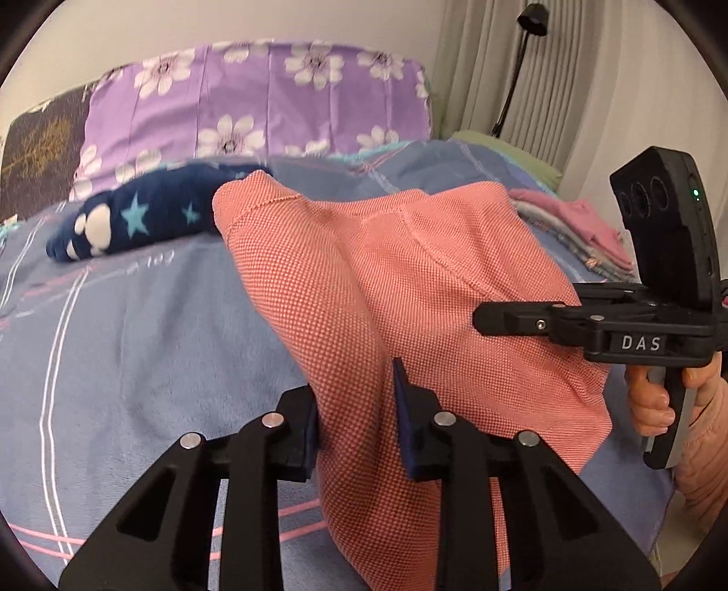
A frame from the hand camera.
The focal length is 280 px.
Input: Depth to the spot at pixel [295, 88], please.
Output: around 0.800 m
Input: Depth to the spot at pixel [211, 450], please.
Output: around 0.063 m
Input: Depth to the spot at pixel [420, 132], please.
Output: around 1.073 m
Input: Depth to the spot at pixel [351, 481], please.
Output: around 0.080 m
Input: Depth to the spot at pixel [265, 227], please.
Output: around 0.115 m
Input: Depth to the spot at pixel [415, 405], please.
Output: around 0.086 m
